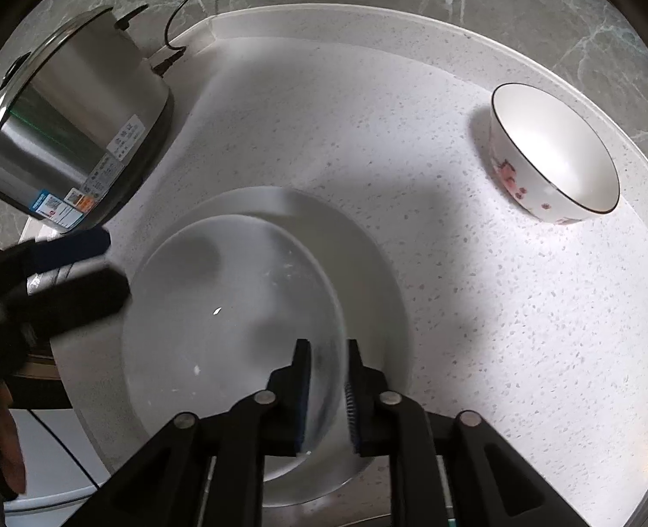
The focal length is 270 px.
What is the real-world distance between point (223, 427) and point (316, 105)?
270 mm

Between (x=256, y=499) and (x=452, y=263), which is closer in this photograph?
(x=256, y=499)

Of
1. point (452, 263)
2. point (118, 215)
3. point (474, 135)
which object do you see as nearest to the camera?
point (452, 263)

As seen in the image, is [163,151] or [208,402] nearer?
[208,402]

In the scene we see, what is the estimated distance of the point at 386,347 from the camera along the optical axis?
0.143 meters

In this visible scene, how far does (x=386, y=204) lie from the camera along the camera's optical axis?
7.27 inches

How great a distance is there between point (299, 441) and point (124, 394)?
0.761 ft

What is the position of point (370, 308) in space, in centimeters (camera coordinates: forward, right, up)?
(15.1, 2.7, -2.6)

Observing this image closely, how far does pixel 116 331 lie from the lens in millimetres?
198

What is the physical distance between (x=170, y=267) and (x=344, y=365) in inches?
4.28

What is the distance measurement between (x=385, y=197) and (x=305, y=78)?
0.192m

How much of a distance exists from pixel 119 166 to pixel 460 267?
31.2 centimetres

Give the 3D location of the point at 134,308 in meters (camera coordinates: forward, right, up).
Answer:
(0.127, -0.114, -0.025)

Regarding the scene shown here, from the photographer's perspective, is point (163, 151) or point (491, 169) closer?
point (491, 169)

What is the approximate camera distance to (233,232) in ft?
0.420

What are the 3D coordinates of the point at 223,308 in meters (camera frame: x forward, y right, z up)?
(0.151, -0.061, -0.026)

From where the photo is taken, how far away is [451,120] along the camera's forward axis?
0.202m

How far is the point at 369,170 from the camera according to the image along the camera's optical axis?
197mm

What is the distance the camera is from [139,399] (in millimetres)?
113

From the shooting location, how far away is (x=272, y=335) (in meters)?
0.151

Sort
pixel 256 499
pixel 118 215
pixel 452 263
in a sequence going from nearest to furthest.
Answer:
pixel 256 499 → pixel 452 263 → pixel 118 215

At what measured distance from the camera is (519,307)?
0.475 feet

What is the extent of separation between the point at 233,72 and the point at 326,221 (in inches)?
11.82
